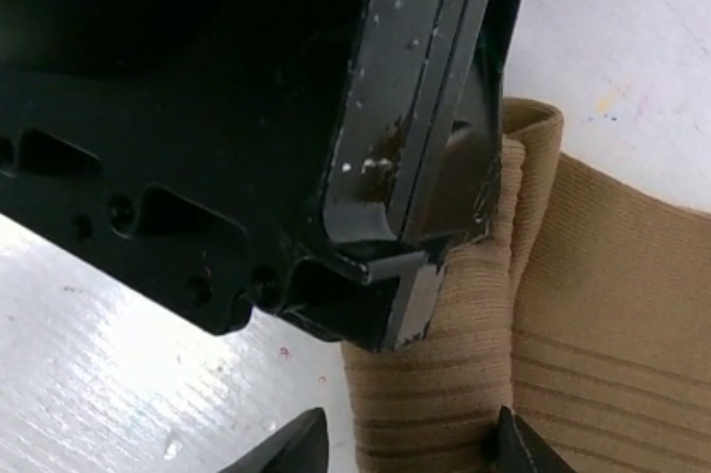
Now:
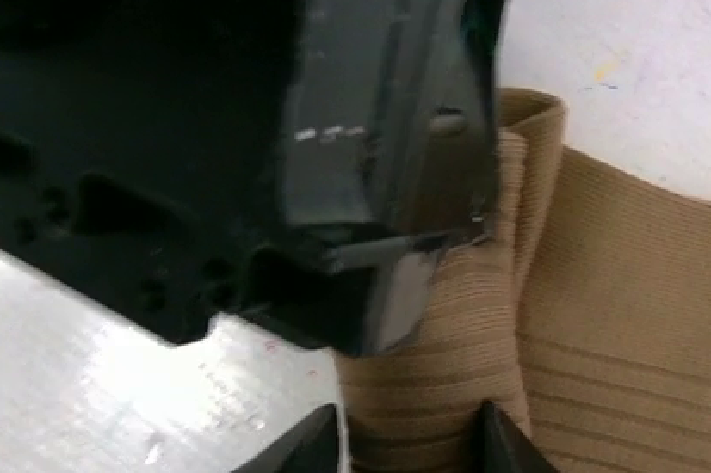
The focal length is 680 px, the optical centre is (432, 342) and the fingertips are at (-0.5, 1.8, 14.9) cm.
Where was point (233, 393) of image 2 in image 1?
[247, 395]
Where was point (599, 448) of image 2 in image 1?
[586, 438]
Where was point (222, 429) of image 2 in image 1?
[236, 429]
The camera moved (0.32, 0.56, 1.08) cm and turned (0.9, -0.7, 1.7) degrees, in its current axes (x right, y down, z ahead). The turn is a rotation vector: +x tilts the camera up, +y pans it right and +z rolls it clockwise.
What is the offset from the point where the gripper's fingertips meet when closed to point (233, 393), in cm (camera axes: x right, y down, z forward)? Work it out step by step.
Same point in image 1: (247, 395)
Lens distortion: small
Without the rotation = (247, 395) rotated by (-0.9, 0.7, -1.7) degrees = (257, 411)
Shift in x = 257 - 233 = 24 px
Pixels from centre = 257 - 432 = -175 px
Depth = (focal length * move right - pixels from centre * move ahead) / shift = (680 * 0.32 - (-175) * 1.08) / 24 = (217.6 - (-189)) / 24 = 406.6 / 24 = 16.9 cm
Right of the camera = (x - centre x) * depth / focal length = (233 - 432) * 16.9 / 680 = -4.9 cm
Down from the camera = (y - centre y) * depth / focal length = (393 - 342) * 16.9 / 680 = 1.3 cm
From the fingertips = (right, down, depth) - fingertips = (-4.9, 1.3, 16.9) - (-0.5, 1.8, 14.9) = (-4.4, -0.5, 2.0) cm
Between the fingers? no
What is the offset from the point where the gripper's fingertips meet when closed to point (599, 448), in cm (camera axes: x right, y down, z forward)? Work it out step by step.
Same point in image 1: (586, 438)
Lens distortion: small
Without the rotation = (586, 438) rotated by (-0.9, 0.7, -1.7) degrees = (598, 444)
Shift in y = 444 - 448 = -4 px, too small to triangulate
Depth: about 16.7 cm
Right of the camera = (x - centre x) * depth / focal length = (599 - 432) * 16.7 / 680 = 4.1 cm
Down from the camera = (y - centre y) * depth / focal length = (448 - 342) * 16.7 / 680 = 2.6 cm
From the fingertips = (right, down, depth) - fingertips = (4.1, 2.6, 16.7) - (-0.5, 1.8, 14.9) = (4.6, 0.8, 1.8) cm
Between the fingers? no
